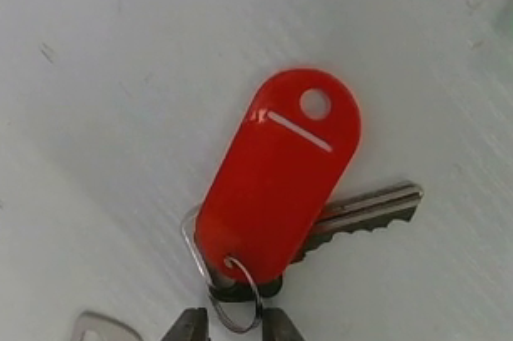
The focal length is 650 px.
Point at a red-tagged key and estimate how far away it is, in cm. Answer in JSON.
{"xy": [289, 154], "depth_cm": 12.7}
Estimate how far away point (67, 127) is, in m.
0.146
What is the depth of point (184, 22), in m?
0.126
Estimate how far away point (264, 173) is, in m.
0.131
